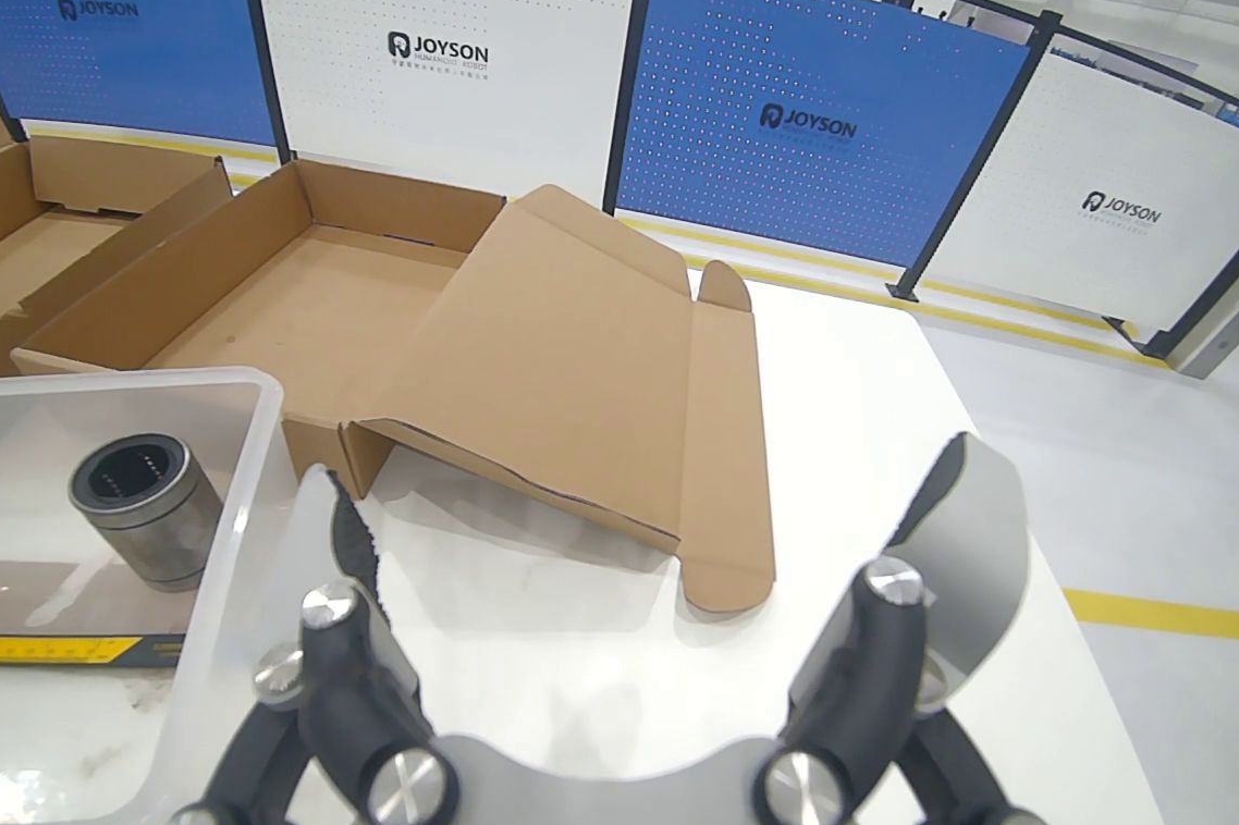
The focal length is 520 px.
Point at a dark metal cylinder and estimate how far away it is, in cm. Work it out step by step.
Location: (145, 493)
Opposite edges: (113, 547), (201, 467)
Span in pixels = sqrt((201 - 113)**2 + (547 - 467)**2) = 119 px
Physical span ~ 5.3 cm
Distance = focal length * physical span / span in pixels = 520 * 5.3 / 119 = 23.2 cm
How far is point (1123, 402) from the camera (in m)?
2.004
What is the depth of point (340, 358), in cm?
40.0
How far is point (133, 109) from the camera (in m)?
2.153
